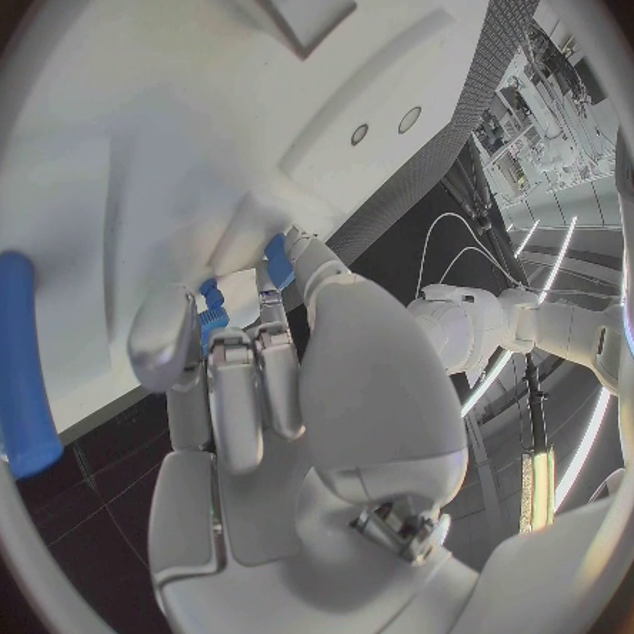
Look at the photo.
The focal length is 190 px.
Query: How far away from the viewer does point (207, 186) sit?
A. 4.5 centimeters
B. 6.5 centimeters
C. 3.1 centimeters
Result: B
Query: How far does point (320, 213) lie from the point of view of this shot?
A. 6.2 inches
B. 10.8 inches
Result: A
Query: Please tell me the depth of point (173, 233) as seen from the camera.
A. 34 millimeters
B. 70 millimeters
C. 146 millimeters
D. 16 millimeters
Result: B
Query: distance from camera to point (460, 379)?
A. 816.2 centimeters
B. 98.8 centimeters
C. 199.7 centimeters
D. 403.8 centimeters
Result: B
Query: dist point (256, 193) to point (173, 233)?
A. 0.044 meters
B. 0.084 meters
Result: A
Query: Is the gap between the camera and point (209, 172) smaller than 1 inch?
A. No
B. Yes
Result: A
